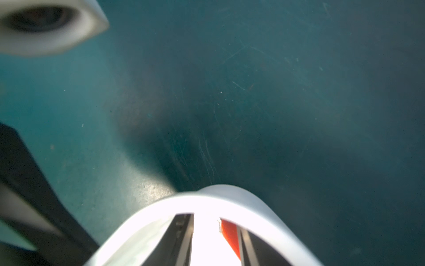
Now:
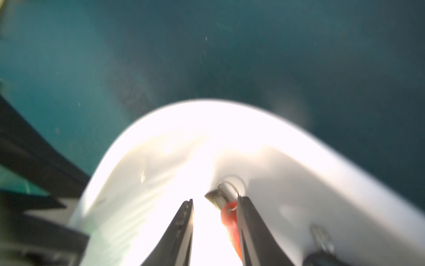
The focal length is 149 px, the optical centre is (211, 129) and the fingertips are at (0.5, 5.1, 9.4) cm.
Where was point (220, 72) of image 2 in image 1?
[231, 125]
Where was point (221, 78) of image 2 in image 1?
[231, 130]
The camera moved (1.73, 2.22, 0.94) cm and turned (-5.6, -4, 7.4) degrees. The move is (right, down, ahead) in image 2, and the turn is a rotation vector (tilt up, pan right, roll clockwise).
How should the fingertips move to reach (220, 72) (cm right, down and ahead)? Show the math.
In image 1: (231, 125)
Lens distortion: small, but non-square pixels can throw off triangulation
Depth ≈ 11.1 cm
Right of the camera ≈ 0.7 cm
Down from the camera ≈ -4.0 cm
Offset = (right, down, depth) - fingertips = (0.7, -4.0, 11.1) - (0.5, 5.1, 9.4) = (0.2, -9.1, 1.7) cm
Is that point where the fingertips would close? no
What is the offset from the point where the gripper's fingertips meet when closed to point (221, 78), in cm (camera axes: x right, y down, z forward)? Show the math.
In image 1: (231, 130)
Lens distortion: small, but non-square pixels can throw off triangulation
Depth ≈ 11.0 cm
Right of the camera ≈ 0.8 cm
Down from the camera ≈ -3.5 cm
Offset = (right, down, depth) - fingertips = (0.8, -3.5, 11.0) - (0.5, 5.1, 9.4) = (0.3, -8.6, 1.6) cm
Is that point where the fingertips would close? no
